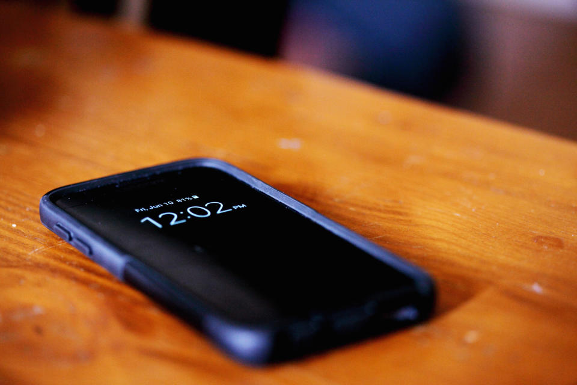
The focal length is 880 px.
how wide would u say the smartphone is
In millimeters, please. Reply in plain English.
The span of the smartphone from edge to edge is 61 millimetres.
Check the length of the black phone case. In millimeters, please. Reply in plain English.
The actual length of the black phone case is close to 137 millimetres.
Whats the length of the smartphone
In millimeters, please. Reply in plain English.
The span of the smartphone along its longest direction is 148 millimetres.
